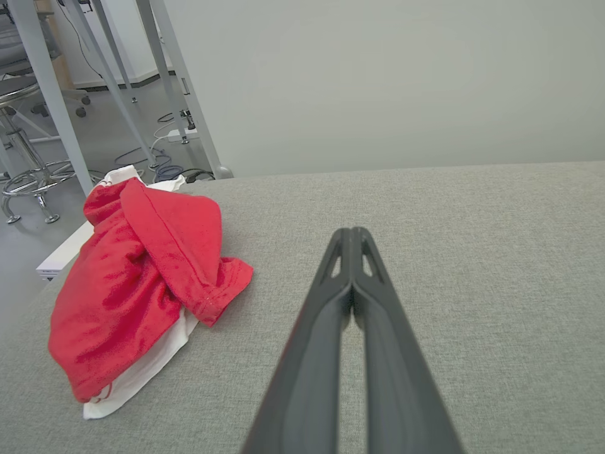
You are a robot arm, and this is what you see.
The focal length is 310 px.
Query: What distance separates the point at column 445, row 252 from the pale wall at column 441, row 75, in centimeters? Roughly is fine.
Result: 41 cm
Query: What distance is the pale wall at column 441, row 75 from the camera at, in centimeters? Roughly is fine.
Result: 53 cm
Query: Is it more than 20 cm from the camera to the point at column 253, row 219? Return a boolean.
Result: true
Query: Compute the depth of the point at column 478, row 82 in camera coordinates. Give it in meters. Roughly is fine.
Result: 0.52 m
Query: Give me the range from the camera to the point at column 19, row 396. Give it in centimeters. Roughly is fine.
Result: 26 cm
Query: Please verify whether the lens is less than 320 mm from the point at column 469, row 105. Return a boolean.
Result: false
